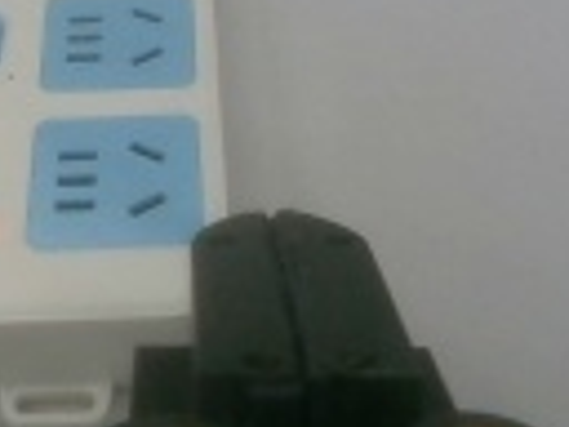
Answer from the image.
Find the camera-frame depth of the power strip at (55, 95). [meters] 0.21 meters.
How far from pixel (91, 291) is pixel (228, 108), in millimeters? 85 millimeters.
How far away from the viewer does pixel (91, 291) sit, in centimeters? 18 centimeters.
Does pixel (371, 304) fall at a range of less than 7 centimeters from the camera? No.
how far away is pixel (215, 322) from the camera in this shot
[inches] 4 inches.
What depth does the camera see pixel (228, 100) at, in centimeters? 25 centimeters.
